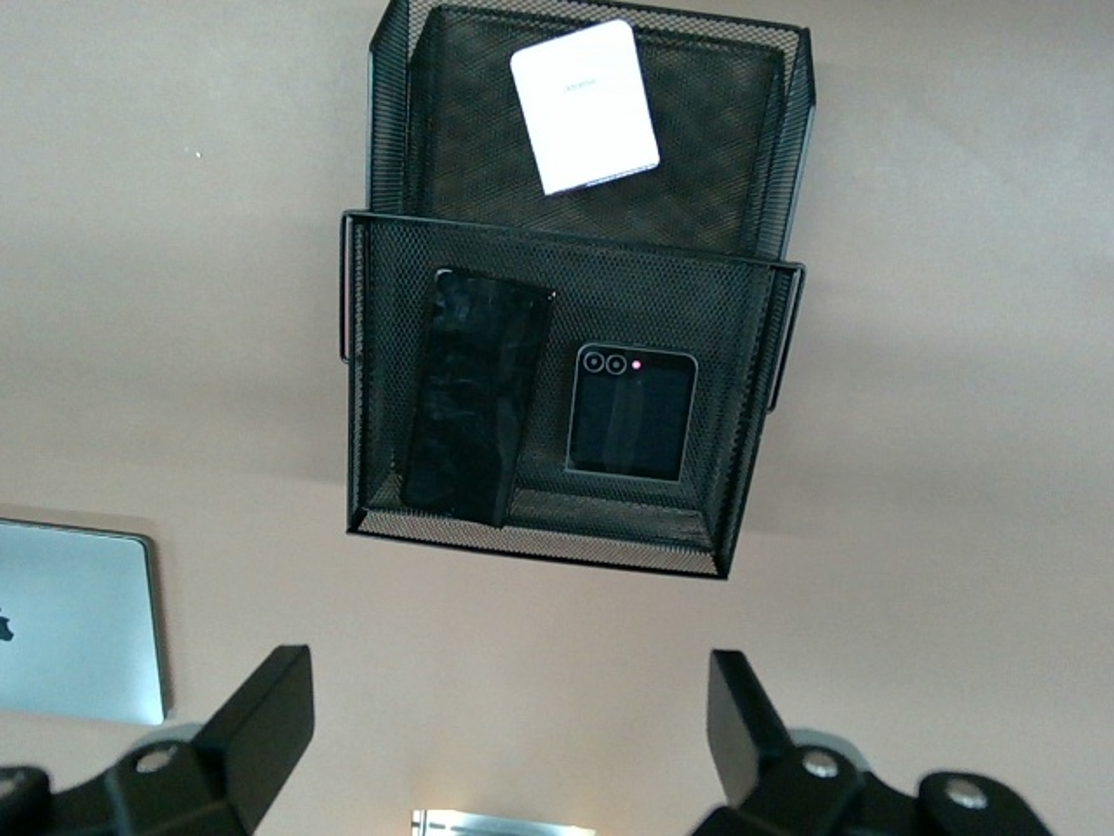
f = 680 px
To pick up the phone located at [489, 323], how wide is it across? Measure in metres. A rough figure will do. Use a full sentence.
The physical width of the phone located at [489, 323] comes out to 0.07 metres.

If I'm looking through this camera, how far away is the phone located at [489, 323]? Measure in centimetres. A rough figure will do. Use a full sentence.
From where the picture was taken, the phone located at [489, 323] is about 40 centimetres away.

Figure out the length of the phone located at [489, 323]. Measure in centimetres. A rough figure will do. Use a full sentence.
Along its longest axis, the phone located at [489, 323] measures 15 centimetres.

